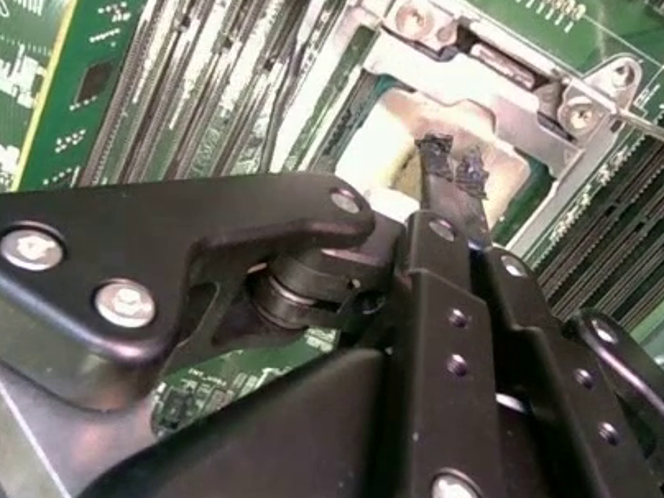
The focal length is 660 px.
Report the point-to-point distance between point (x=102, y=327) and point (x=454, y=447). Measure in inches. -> 1.5 in.
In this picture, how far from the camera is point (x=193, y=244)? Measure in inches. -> 3.4 in.
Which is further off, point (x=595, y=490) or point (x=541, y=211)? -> Point (x=541, y=211).
